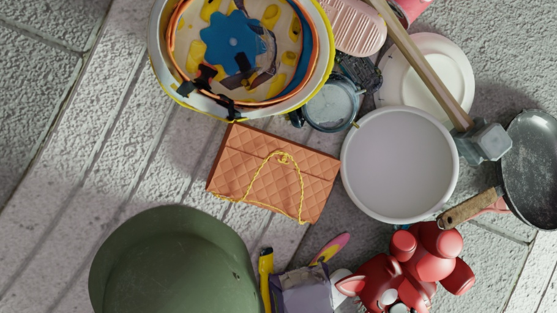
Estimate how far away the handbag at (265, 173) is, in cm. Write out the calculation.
Edge pixels: (216, 156), (328, 195)
Actual size: about 17.5 cm
Apparent size = sqrt((328 - 216)^2 + (195 - 156)^2) = 119 px
Focal length: about 560 px
Depth = focal length * actual size / apparent size = 560 * 17.5 / 119 = 82.4 cm
